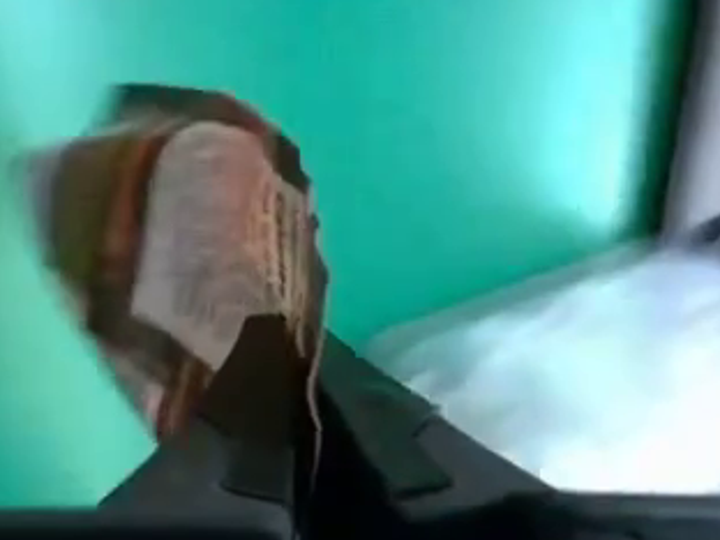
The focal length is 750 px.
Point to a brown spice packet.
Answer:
(188, 255)

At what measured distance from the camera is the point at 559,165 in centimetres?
40.7

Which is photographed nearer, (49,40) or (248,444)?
(248,444)

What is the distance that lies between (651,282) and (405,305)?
0.149 meters

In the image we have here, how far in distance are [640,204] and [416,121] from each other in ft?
0.623

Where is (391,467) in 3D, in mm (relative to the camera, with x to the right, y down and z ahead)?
(2, 17, 66)

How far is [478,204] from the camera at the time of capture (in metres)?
0.379

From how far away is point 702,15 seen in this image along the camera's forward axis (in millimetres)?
440

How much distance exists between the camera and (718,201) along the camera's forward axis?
1.698ft

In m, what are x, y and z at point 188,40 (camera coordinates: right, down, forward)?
(-0.060, -0.081, 0.253)

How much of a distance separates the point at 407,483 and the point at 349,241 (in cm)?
27.3

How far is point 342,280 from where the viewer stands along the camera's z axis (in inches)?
13.40

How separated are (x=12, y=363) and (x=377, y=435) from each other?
0.722 feet

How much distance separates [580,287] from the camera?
1.414ft

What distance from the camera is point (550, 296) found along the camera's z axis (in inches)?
16.54

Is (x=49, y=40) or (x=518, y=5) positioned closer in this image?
(x=49, y=40)

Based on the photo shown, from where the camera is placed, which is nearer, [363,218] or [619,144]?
[363,218]

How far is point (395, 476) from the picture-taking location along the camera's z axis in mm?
65
